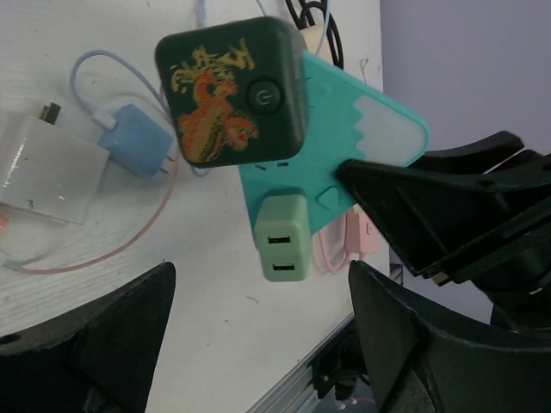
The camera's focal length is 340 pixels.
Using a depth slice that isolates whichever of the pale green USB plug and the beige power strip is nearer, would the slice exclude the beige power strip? Yes.
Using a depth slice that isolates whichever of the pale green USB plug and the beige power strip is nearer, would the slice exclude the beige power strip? Yes.
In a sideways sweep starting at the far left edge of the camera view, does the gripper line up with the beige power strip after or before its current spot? After.
